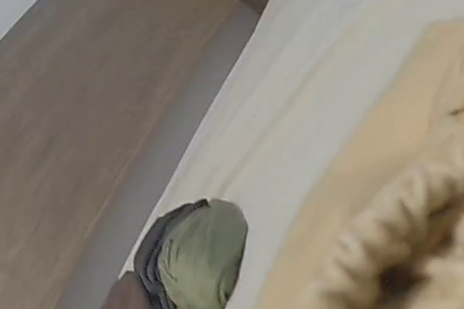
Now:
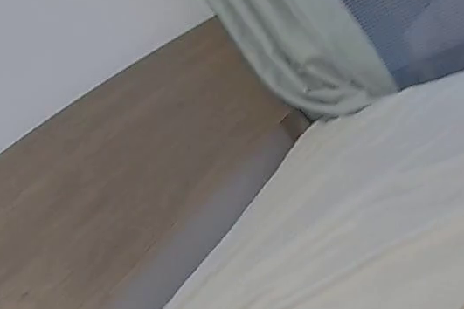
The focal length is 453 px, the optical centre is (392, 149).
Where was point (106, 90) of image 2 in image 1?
[25, 24]
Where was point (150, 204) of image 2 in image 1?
[107, 127]
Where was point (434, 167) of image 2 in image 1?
out of view
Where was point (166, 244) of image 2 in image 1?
[137, 166]
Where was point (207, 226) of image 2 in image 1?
[180, 133]
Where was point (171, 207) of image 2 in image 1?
[132, 123]
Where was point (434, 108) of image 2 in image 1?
out of view
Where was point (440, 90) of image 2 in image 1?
out of view
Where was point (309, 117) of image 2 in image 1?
out of view
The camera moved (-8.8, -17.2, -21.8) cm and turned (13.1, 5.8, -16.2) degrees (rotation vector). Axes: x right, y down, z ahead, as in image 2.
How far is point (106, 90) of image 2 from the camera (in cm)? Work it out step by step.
Match in image 1: (25, 24)
Lens distortion: too large to triangulate
Depth by eye ~ 100.6 cm
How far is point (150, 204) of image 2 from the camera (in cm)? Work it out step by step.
Match in image 1: (107, 127)
Lens distortion: too large to triangulate
Depth by eye ~ 102.5 cm
